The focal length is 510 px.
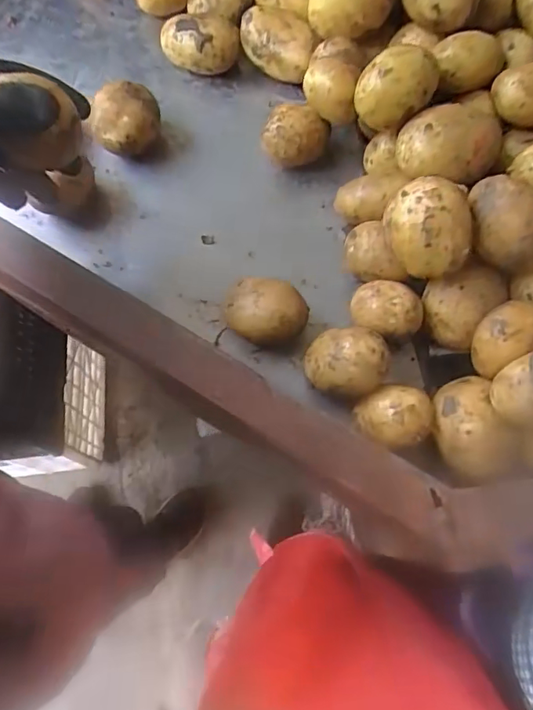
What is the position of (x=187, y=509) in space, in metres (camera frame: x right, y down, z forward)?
(-0.149, 0.292, 0.967)

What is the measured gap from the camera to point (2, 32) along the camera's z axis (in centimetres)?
53.5

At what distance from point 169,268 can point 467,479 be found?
28.2 cm

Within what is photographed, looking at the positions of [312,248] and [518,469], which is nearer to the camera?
[518,469]

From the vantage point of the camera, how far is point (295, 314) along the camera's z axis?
375mm

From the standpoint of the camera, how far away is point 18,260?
0.373 meters

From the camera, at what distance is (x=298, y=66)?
46.0 cm

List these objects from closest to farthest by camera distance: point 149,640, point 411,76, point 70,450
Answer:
point 411,76 < point 70,450 < point 149,640

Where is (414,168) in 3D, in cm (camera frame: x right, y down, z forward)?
(11.2, -14.1, 38.7)

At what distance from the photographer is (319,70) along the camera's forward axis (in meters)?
0.401

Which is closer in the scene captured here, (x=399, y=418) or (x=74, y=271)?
(x=399, y=418)

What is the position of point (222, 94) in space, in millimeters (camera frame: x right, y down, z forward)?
(-42, -249, 490)

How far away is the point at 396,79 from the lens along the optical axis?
366mm

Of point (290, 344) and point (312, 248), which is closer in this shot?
point (290, 344)

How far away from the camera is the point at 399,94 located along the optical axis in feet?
1.214

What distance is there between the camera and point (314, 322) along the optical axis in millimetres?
422

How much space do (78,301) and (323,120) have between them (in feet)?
0.829

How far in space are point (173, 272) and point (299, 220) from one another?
11.8cm

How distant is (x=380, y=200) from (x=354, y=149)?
8.8 centimetres

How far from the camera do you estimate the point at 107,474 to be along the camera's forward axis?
40.74 inches

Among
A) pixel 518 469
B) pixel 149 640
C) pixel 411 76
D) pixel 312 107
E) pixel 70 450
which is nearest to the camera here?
pixel 518 469

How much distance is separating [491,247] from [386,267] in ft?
0.245

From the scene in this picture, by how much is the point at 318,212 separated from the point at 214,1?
0.236 metres
